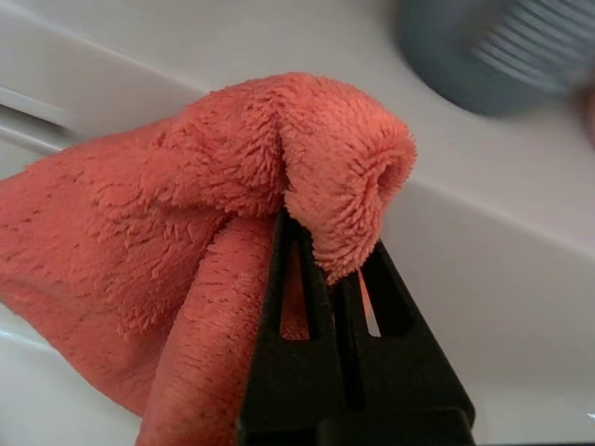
(1) Is the separation between the surface at [525, 73] and the camera under 0.08 m?
(1) No (2) Yes
Solution: 1
(2) Guess how far the surface at [116, 124] is from the lens.
(1) 0.05 m (2) 0.13 m (3) 0.08 m (4) 0.03 m
Solution: 2
(3) the depth at the surface at [440, 79]?
(1) 0.31 m (2) 0.15 m (3) 0.07 m
Solution: 2
(4) Report the depth value at the surface at [594, 246].
(1) 0.07 m (2) 0.44 m (3) 0.13 m (4) 0.24 m
Solution: 3
(5) Estimate the distance from the camera to the surface at [442, 74].
(1) 0.07 m (2) 0.14 m
Solution: 2
